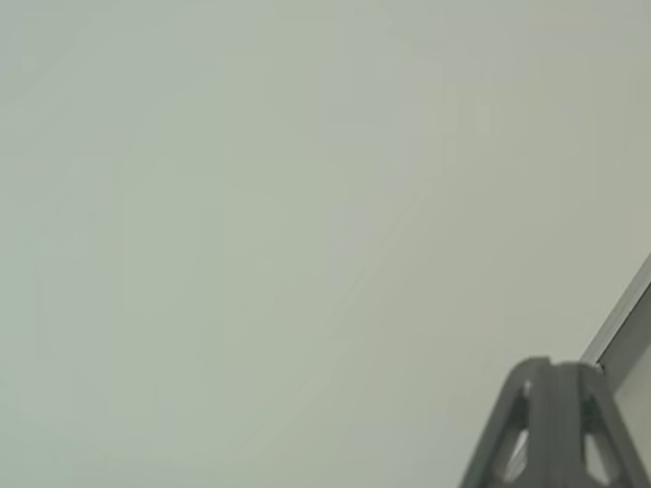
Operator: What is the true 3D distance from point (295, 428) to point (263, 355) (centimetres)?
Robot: ~10.1 cm
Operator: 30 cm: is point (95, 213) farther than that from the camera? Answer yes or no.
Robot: yes
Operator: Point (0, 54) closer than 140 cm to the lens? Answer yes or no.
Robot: yes
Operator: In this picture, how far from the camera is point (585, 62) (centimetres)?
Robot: ~65.2 cm
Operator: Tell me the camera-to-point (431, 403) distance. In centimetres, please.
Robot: ~83.5 cm
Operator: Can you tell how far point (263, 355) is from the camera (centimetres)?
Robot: ~80.8 cm
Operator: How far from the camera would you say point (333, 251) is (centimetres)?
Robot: ~74.8 cm
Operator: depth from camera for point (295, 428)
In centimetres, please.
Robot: ~85.4 cm
